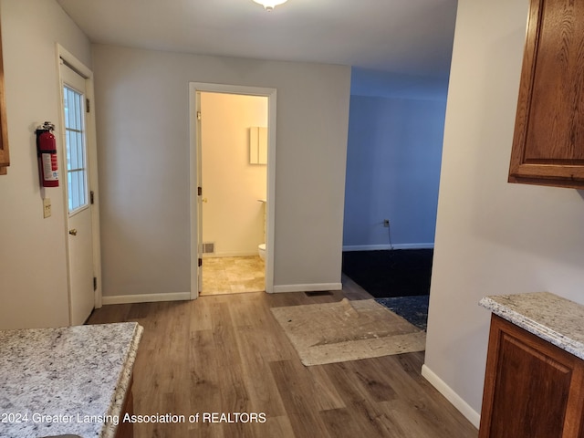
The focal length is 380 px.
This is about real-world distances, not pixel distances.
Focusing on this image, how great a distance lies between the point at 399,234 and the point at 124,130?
14.7 feet

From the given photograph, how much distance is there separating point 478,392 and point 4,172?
2374 mm

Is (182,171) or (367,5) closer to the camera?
(367,5)

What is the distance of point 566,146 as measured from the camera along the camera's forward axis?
1.25 m

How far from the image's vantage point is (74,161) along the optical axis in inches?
115

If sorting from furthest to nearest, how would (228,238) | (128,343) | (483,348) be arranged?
1. (228,238)
2. (483,348)
3. (128,343)

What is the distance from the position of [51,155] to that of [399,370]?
2.54m

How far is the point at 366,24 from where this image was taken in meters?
2.61

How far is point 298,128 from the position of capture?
3781 millimetres

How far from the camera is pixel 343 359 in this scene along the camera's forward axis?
2717 millimetres

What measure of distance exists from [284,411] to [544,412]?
4.37 ft

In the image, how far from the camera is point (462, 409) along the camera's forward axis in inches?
84.7

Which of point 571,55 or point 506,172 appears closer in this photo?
point 571,55

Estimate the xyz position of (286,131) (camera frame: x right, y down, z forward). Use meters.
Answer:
(-0.05, -0.86, 3.76)

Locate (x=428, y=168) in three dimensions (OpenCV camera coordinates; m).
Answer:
(2.21, -0.82, 6.15)

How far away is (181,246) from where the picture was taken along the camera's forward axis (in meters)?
3.70

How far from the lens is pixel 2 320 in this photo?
1638 millimetres

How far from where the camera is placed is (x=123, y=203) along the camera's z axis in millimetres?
3504

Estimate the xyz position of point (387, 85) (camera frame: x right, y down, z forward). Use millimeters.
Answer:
(1198, -1680, 4762)

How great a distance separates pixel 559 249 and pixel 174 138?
10.1 ft

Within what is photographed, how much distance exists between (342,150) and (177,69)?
1.76 meters

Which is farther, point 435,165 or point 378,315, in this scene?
point 435,165

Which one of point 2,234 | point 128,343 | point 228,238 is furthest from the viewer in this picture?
point 228,238
